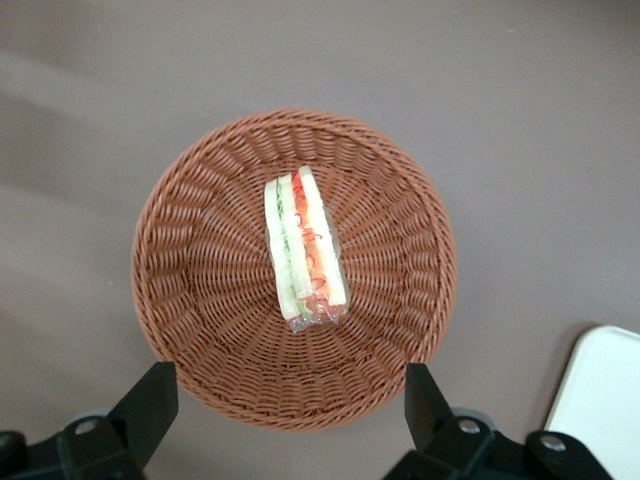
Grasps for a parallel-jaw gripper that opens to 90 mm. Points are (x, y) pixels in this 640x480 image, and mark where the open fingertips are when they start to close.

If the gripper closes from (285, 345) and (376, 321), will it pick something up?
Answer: No

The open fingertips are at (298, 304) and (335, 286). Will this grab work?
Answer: No

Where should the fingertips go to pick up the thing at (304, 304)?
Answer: [[270, 290], [353, 262]]

